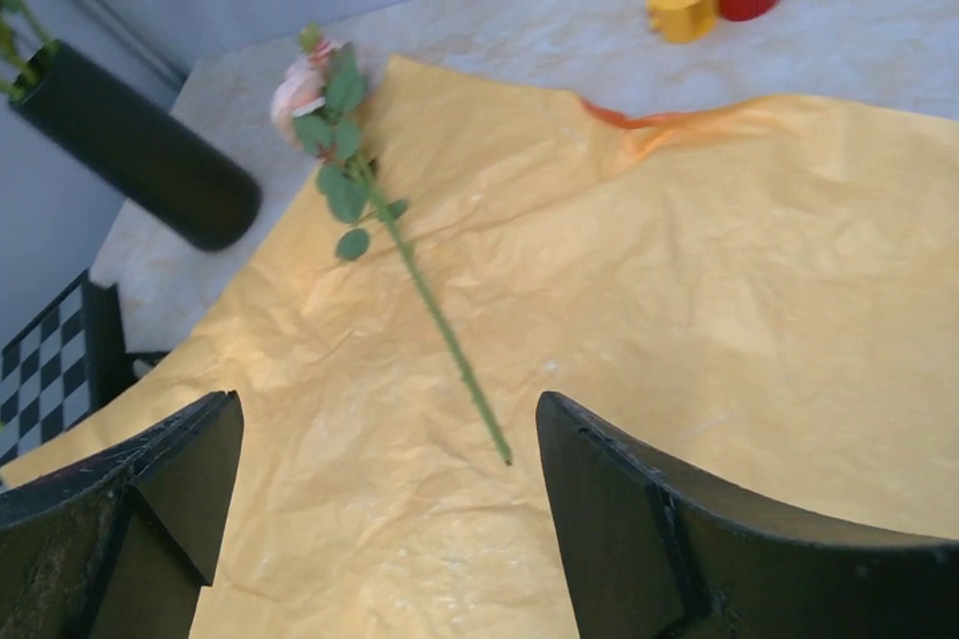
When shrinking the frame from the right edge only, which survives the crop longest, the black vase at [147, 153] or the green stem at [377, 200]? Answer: the black vase
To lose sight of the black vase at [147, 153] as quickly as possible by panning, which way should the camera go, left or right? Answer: right
